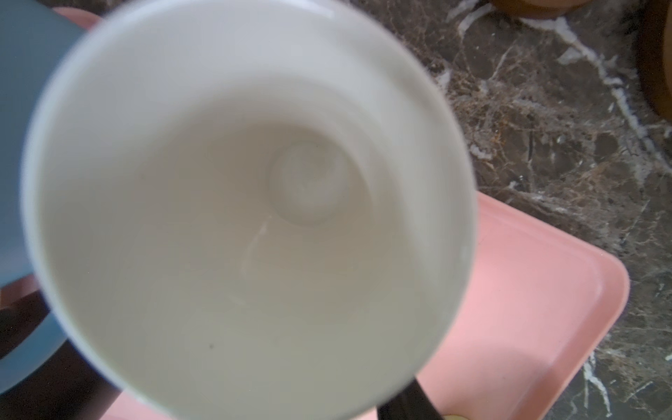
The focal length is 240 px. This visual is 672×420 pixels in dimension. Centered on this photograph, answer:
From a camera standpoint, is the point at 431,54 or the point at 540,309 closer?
the point at 431,54

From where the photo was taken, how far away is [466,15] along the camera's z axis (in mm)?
130

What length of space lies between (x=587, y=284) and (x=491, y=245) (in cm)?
7.9

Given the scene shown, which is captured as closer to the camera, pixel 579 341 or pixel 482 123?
pixel 482 123

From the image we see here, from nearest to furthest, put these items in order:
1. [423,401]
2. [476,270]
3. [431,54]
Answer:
[423,401] < [431,54] < [476,270]

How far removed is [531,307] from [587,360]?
7.9 cm

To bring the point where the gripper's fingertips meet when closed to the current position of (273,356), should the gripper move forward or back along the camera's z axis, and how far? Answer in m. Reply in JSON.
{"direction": "back", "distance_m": 0.019}

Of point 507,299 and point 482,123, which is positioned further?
point 507,299

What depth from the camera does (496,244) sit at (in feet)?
0.518

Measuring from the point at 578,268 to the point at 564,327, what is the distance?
0.149ft

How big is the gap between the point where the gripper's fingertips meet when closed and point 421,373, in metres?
0.128

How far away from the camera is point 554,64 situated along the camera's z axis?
0.137 m

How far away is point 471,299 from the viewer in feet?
0.550

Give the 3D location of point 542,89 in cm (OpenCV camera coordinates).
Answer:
(12.3, -6.6, 14.1)

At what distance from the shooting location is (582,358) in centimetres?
16.9

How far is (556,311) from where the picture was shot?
17.2cm

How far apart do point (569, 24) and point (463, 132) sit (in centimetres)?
7.6

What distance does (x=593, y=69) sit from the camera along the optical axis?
0.455 ft

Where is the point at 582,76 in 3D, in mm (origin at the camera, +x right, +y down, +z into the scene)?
(146, -73, 139)

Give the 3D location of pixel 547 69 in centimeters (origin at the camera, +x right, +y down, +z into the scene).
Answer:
(12.4, -7.6, 13.8)

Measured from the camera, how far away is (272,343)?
0.261 feet

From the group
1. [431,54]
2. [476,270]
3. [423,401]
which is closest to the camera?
[423,401]

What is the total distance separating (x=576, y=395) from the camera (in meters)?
0.197

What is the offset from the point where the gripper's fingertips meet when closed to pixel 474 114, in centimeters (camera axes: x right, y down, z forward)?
(8.5, -10.4, 4.8)

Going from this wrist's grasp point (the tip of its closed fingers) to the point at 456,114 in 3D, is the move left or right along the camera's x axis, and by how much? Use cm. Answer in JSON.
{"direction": "right", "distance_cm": 7.4}

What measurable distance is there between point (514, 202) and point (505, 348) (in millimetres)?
106

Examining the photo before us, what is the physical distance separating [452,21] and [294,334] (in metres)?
0.167
